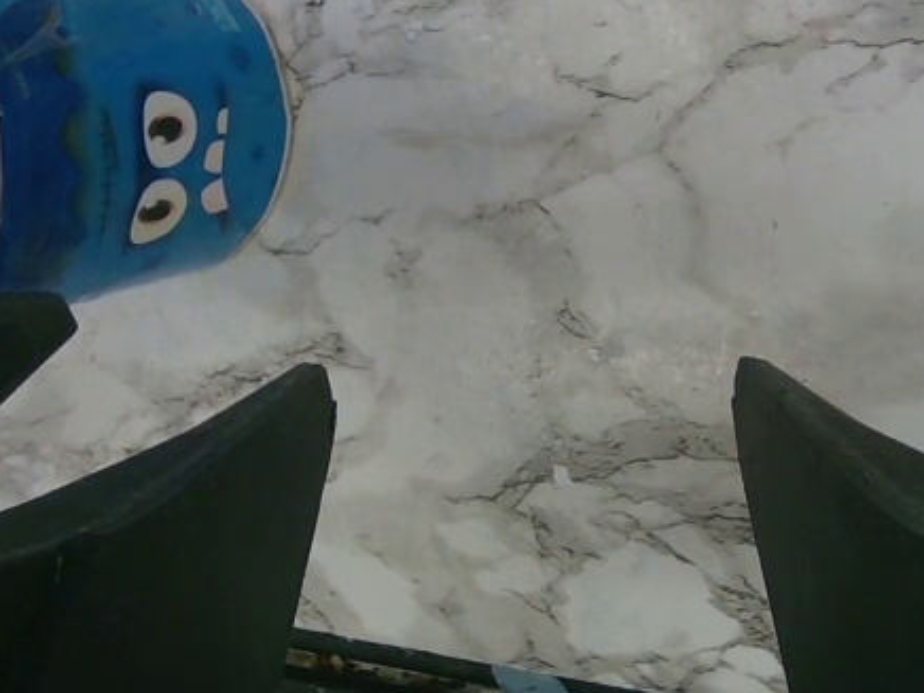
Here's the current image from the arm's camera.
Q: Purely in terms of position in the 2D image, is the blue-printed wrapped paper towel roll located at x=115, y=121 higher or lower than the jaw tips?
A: Higher.
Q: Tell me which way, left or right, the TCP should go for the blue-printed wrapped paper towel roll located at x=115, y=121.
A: Left.
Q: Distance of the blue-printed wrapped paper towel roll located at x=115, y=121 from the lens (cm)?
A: 21.6 cm.
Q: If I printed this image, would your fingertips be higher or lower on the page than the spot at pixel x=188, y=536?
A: Higher.
